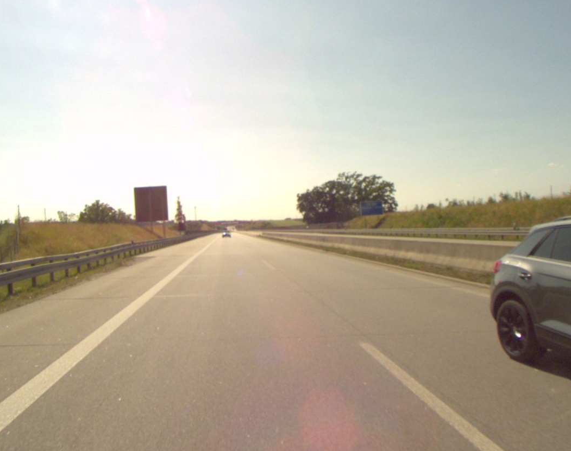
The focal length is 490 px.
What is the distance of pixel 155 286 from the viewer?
47.6ft

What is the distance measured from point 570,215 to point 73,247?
35.6 meters

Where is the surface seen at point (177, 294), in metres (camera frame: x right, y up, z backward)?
(-2.86, -1.79, -12.44)

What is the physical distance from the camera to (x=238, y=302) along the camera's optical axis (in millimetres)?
11045

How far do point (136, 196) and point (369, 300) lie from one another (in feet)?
228

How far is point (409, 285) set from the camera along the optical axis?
14.0 m

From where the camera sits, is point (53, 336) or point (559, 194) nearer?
point (53, 336)

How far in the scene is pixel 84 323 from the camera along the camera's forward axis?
869 cm

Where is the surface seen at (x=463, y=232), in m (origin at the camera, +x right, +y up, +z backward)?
(15.11, -0.64, -45.82)

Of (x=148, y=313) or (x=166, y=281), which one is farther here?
(x=166, y=281)

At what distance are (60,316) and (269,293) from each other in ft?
17.2

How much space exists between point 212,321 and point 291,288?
5.05m

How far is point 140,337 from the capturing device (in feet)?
24.9

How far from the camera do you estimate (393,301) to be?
1106 centimetres

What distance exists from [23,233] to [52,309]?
21655mm

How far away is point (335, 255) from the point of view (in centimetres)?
2877

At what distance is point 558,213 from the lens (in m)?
40.8

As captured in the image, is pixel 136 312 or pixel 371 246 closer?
pixel 136 312

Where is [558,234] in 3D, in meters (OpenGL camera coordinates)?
(16.71, -0.57, -33.34)

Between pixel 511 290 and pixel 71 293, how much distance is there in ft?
36.6

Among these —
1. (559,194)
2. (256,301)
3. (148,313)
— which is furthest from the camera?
(559,194)

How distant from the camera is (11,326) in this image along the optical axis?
850 centimetres

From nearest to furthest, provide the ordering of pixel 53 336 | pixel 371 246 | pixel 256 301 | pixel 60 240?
pixel 53 336 < pixel 256 301 < pixel 371 246 < pixel 60 240
